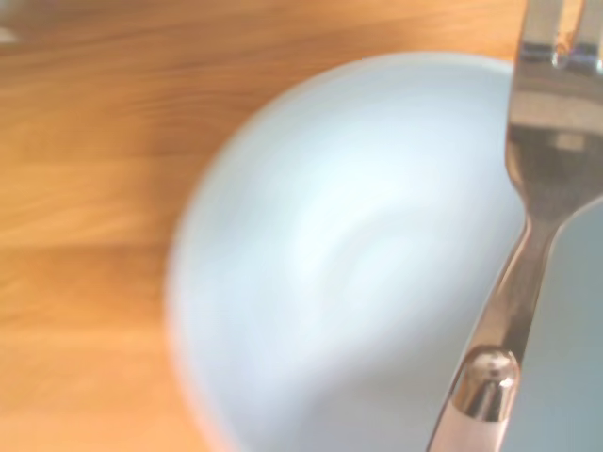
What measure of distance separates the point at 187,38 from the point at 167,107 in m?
0.045

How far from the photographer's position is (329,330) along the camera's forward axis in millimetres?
308

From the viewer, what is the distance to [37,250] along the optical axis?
14.02 inches

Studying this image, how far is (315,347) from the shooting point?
302 millimetres

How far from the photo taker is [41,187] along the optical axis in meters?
0.360

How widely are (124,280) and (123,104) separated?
0.110 metres

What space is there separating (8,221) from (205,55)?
164 millimetres

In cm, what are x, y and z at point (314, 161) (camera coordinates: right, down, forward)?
(0.3, -3.6, 30.2)

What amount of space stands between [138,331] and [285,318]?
0.099 meters

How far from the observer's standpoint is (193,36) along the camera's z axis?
0.353 meters

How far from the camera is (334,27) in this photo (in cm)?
33.7

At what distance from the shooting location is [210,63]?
35.0cm

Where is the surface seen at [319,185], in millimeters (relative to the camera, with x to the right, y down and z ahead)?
(6, -24, 308)

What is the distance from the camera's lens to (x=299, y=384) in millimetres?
287

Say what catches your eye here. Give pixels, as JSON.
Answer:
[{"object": "fork", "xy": [533, 227]}]
